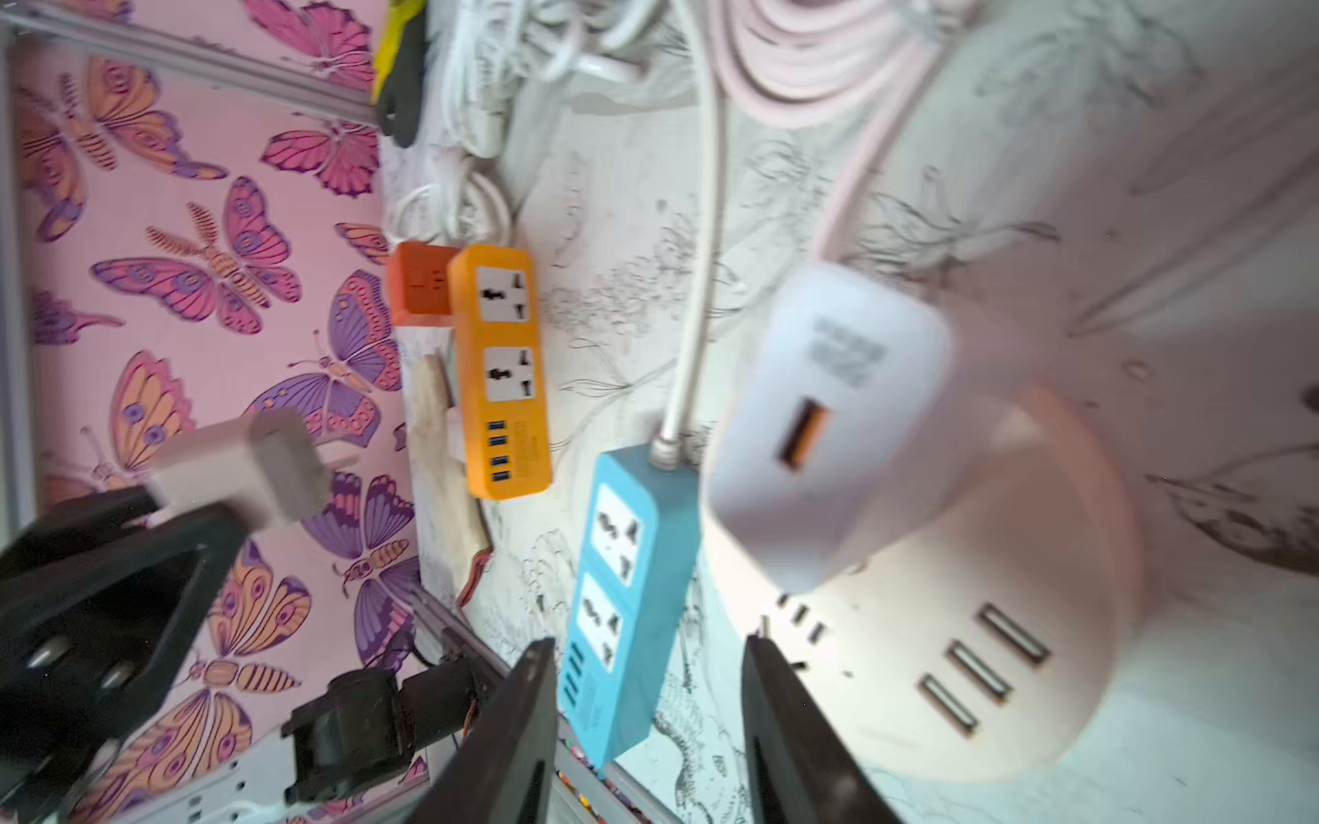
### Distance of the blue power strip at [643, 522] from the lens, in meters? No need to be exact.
around 0.20 meters

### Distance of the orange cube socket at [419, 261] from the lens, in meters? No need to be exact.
around 0.41 meters

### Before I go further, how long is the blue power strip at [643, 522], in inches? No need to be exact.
around 6 inches

